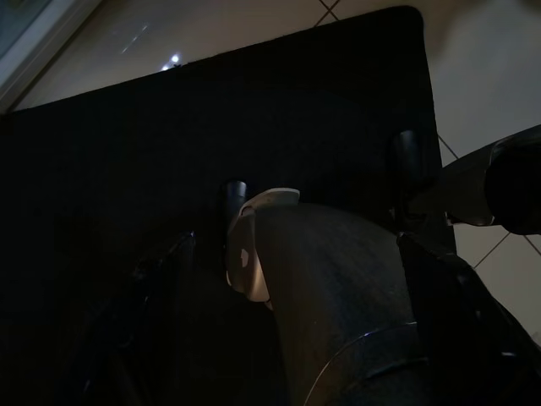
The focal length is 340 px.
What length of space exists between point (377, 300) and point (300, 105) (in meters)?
0.53

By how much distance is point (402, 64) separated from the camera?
60.9 centimetres

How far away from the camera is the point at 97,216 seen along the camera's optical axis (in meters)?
0.59

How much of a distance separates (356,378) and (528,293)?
82.7 cm

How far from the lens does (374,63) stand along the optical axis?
0.60m

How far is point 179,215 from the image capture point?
606 millimetres

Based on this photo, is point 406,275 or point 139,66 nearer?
point 406,275

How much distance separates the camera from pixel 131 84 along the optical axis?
1.828 feet

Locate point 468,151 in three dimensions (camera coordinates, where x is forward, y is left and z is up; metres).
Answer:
(0.647, -0.384, 0.102)

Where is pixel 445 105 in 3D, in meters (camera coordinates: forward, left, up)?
(0.627, -0.330, 0.186)

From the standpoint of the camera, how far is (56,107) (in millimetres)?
543

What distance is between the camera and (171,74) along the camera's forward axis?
22.21 inches

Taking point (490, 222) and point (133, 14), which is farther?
point (133, 14)

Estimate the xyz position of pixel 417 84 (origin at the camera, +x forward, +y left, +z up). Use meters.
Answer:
(0.617, -0.271, 0.222)

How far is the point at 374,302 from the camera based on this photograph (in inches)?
4.63

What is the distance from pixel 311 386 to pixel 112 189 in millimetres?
557

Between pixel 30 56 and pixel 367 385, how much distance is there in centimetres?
57.4

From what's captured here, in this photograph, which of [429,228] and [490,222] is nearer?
[490,222]

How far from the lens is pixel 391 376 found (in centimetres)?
9.4

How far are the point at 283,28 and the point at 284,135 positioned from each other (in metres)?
0.18

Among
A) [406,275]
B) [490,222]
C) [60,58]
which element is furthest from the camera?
[60,58]

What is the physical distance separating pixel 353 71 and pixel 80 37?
45.4cm

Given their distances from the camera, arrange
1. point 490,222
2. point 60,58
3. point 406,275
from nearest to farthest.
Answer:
1. point 406,275
2. point 490,222
3. point 60,58
